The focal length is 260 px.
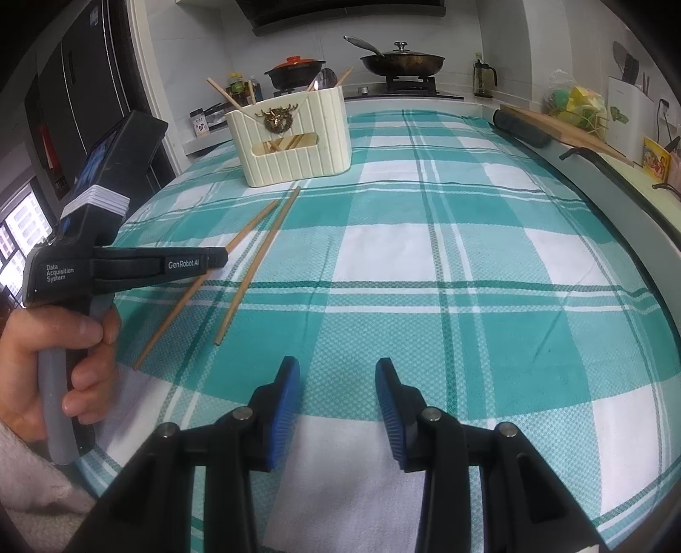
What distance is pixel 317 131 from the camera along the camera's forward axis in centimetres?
28.5

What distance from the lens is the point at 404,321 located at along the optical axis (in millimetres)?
157

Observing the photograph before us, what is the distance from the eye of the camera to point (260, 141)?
0.972ft

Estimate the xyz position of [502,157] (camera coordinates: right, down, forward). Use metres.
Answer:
(0.281, -0.232, 0.332)

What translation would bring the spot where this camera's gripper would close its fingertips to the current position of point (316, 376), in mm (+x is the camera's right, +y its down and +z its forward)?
(-12, 9, 11)

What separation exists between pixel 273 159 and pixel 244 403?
1.015ft

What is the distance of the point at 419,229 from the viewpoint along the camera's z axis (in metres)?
0.22

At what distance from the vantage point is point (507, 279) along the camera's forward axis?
16.3 centimetres

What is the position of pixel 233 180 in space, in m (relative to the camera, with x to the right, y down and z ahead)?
(-0.177, -0.198, 0.400)

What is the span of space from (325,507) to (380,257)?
172mm

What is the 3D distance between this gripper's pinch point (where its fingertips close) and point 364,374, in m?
0.02

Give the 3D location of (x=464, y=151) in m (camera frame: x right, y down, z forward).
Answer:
(0.216, -0.240, 0.353)

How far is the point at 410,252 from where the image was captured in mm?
199

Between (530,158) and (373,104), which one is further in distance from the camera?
(373,104)

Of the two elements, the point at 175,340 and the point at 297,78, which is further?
the point at 297,78

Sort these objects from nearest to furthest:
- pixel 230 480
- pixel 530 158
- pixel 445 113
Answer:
pixel 230 480 < pixel 530 158 < pixel 445 113

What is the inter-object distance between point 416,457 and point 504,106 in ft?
2.32

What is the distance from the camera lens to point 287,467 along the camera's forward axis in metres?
0.10

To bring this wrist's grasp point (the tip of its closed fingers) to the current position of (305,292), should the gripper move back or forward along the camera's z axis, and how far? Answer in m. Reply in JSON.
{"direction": "forward", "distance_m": 0.056}

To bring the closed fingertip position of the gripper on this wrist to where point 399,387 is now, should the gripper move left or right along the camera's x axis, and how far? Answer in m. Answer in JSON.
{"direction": "right", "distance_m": 0.024}

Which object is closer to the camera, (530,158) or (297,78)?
(530,158)

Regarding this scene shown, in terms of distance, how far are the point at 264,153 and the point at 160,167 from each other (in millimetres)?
759

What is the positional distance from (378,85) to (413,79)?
29.8 cm

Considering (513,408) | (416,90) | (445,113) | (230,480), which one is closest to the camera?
(230,480)

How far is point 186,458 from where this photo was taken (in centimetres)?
6.2

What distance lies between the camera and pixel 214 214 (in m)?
0.32

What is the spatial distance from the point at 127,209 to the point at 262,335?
11.4 centimetres
